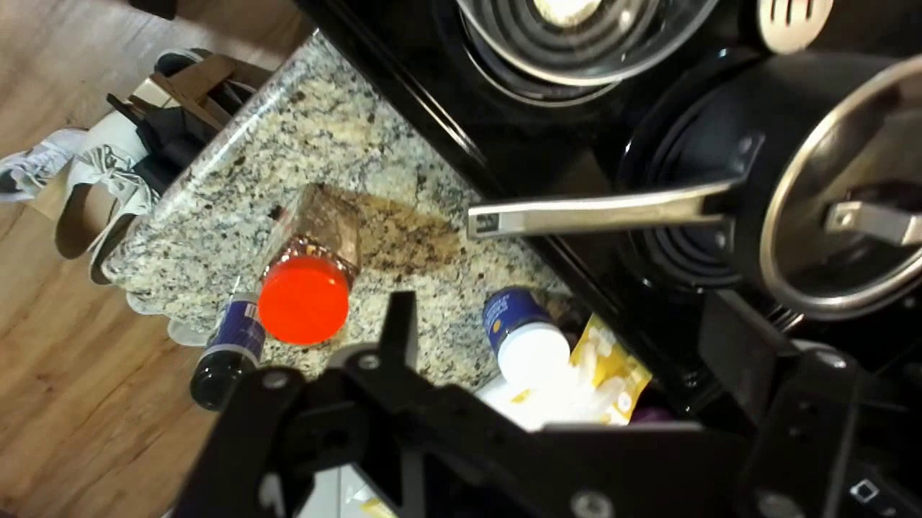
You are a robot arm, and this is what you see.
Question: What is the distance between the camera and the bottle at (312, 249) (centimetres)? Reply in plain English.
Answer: Measured from the camera, the bottle at (312, 249) is 35.2 cm away.

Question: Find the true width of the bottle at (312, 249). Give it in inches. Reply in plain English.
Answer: The real width of the bottle at (312, 249) is roughly 2.4 in.

